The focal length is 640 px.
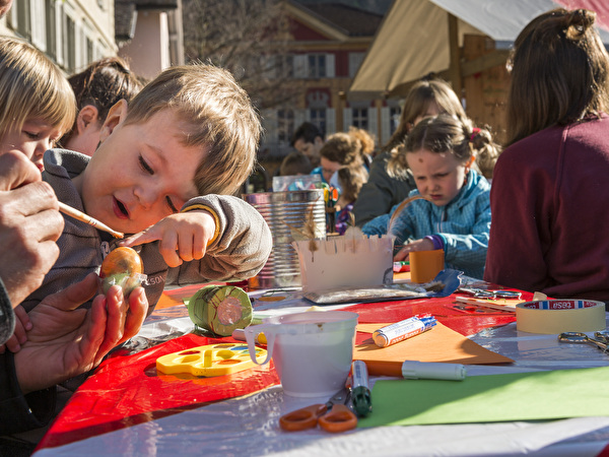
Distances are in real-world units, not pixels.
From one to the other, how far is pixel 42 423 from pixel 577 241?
69.7 inches

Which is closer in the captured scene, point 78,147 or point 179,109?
point 179,109

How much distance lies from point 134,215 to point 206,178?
0.23 meters

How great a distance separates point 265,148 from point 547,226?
3217cm

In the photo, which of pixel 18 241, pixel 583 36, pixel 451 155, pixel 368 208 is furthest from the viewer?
pixel 368 208

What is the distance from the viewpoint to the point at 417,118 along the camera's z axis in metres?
4.49

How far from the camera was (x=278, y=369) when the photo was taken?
99 centimetres

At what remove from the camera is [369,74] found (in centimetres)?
960

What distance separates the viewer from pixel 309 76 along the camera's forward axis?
3675 centimetres

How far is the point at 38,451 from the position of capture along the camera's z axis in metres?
0.79

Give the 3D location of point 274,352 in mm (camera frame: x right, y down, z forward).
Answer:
(-47, 195, 1001)

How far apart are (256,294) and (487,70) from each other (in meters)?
6.38

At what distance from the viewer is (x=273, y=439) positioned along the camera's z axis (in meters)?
0.80

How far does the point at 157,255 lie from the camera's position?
5.72 ft

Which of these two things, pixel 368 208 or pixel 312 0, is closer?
pixel 368 208

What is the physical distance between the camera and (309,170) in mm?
9180

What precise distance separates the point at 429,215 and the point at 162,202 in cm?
215

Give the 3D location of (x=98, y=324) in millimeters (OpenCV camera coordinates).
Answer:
(-364, 170, 1130)

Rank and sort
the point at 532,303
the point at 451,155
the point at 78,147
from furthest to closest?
1. the point at 451,155
2. the point at 78,147
3. the point at 532,303

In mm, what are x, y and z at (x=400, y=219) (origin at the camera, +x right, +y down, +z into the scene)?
(538, -48, 3576)

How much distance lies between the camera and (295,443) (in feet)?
2.56

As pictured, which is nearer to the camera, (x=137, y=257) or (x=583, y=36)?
(x=137, y=257)

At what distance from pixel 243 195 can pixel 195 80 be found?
23.6 inches
